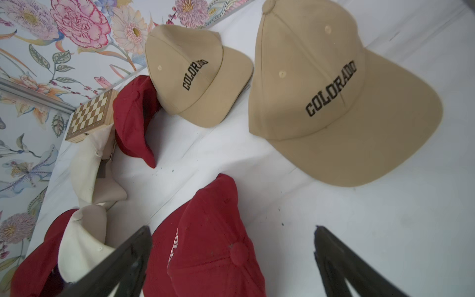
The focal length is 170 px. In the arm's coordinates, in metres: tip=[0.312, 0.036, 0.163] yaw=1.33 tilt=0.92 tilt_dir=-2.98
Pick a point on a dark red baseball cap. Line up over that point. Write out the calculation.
Dark red baseball cap: pixel (206, 262)
Where the gripper would land: (286, 221)
Offset right in the picture ~ -0.053 m
Offset up in the picture ~ -0.028 m
Picture right, in the arm's axes = (cos(yaw), sin(yaw)) = (cos(1.33), sin(1.33)) = (0.238, 0.971)
Picture up, in the arm's axes = (-sin(yaw), cos(yaw)) = (-0.971, 0.238)
Move = offset right * picture right + offset up * picture up = -0.053 * (0.238, 0.971) + (-0.028) * (-0.971, 0.238) = (0.015, -0.058) m
New position = tip + move = (0.312, 0.036) + (0.015, -0.058) = (0.327, -0.022) m
Length of the move = sqrt(0.015**2 + (-0.058)**2) = 0.060 m
Already lined up (within 0.02 m)? 0.060 >= 0.02, so no
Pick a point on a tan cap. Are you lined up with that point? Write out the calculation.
Tan cap: pixel (347, 113)
Where the gripper would land: (286, 221)
Offset right in the picture ~ 0.091 m
Offset up in the picture ~ 0.117 m
Picture right, in the arm's axes = (cos(yaw), sin(yaw)) = (cos(1.33), sin(1.33)) = (0.238, 0.971)
Picture up, in the arm's axes = (-sin(yaw), cos(yaw)) = (-0.971, 0.238)
Move = offset right * picture right + offset up * picture up = 0.091 * (0.238, 0.971) + 0.117 * (-0.971, 0.238) = (-0.092, 0.116) m
New position = tip + move = (0.312, 0.036) + (-0.092, 0.116) = (0.220, 0.152) m
Length of the move = sqrt((-0.092)**2 + 0.116**2) = 0.148 m
Lined up (within 0.02 m)? 0.148 >= 0.02, so no
